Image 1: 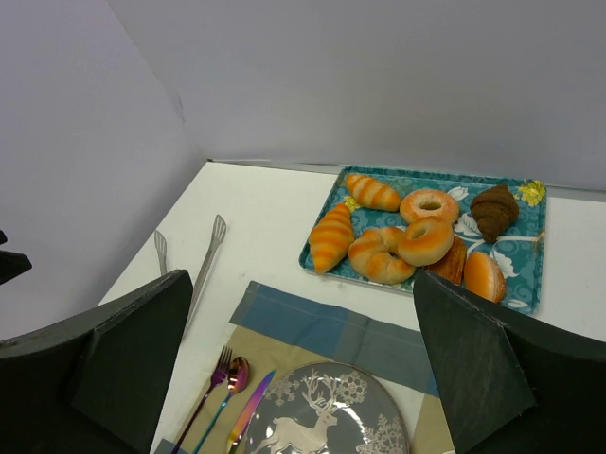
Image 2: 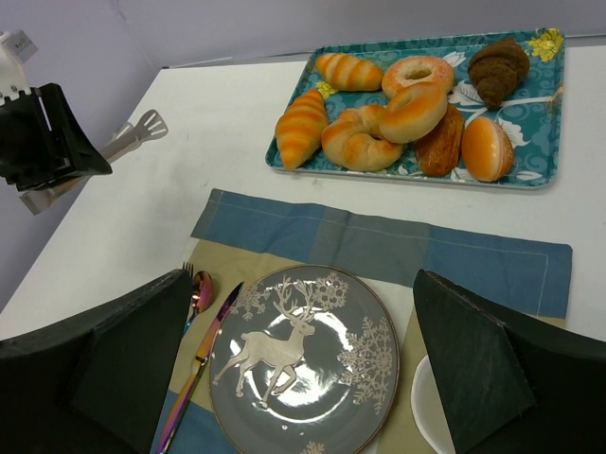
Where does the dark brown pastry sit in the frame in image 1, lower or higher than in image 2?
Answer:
lower
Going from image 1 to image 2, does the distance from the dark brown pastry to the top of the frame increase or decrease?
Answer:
decrease
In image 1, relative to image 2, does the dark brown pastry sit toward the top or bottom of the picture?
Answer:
bottom
